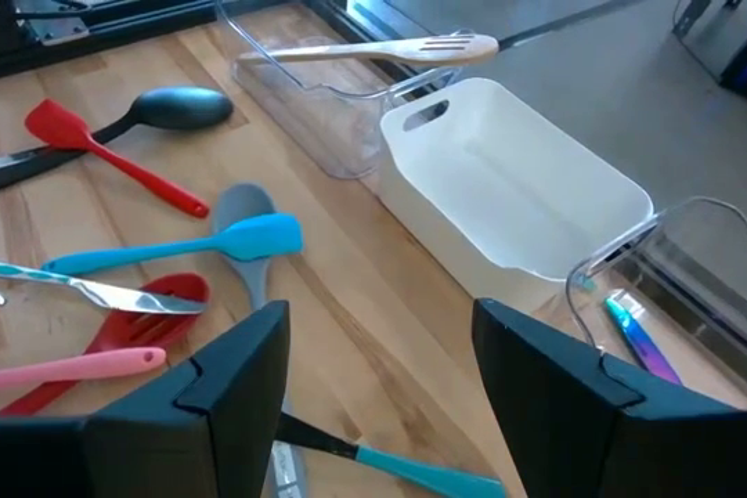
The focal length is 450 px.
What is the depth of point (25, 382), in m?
0.296
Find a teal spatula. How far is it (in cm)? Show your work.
Pixel: (264, 235)
Opposite edges: (54, 272), (301, 230)
Size in pixels = sqrt((301 - 54)^2 + (272 - 230)^2) = 251 px
Physical size ≈ 19.5 cm
Depth = focal length * physical size / size in pixels = 450 * 19.5 / 251 = 35.0 cm
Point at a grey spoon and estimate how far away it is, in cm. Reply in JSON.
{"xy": [244, 201], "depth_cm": 38.6}
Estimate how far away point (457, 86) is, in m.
0.414
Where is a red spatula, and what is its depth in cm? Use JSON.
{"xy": [53, 123], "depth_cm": 41.8}
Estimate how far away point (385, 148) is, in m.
0.374
